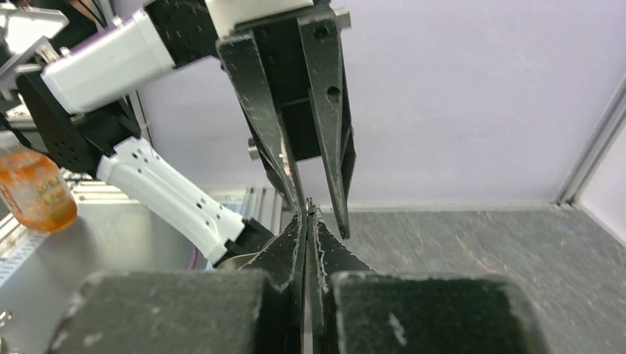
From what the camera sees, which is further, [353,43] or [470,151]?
[470,151]

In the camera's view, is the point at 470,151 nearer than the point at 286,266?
No

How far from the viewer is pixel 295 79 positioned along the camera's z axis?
0.648 ft

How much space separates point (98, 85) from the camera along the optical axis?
334mm

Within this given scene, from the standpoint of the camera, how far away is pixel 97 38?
12.45 inches

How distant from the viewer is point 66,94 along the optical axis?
34.6 centimetres

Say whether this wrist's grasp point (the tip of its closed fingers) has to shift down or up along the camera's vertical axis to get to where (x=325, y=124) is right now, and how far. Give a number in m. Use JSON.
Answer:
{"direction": "up", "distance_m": 0.047}

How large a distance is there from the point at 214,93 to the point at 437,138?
49.1cm

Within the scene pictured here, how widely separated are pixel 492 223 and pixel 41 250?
91.6 centimetres

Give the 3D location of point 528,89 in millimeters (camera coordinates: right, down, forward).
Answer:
(450, -183, 654)

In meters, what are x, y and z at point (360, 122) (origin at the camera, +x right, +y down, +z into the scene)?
(0.106, -0.121, 0.690)

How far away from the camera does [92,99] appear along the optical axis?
346mm

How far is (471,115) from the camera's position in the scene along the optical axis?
2.249ft

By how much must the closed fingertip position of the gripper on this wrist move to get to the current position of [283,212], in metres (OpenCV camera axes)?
(-0.062, 0.061, 0.564)

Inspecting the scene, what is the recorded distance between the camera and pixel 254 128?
18.3cm

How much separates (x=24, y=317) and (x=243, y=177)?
449 mm

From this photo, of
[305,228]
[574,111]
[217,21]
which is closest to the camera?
[305,228]

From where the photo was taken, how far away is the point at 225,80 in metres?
0.632

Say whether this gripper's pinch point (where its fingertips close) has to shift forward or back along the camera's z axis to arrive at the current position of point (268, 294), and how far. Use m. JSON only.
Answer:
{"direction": "back", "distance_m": 0.111}

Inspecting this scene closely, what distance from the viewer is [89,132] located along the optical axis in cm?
37.8

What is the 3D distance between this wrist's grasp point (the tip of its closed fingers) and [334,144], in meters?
0.049

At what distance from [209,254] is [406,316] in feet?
1.422

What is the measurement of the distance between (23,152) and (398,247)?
72.5 centimetres

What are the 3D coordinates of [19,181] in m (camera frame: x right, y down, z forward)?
(-0.521, 0.005, 0.565)

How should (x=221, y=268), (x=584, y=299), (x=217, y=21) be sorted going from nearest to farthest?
(x=217, y=21) → (x=221, y=268) → (x=584, y=299)

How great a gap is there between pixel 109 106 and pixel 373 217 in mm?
528
